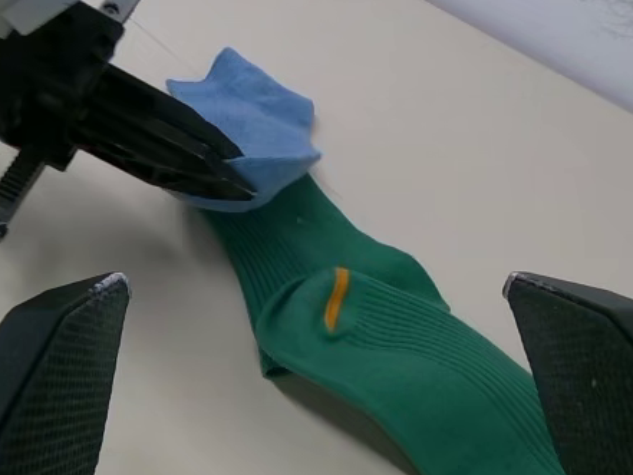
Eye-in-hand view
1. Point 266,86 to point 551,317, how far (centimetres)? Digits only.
32.9
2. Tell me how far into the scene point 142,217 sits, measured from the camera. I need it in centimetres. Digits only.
27.1
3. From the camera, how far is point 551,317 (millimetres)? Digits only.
90
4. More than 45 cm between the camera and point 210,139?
no
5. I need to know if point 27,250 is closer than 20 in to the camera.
yes
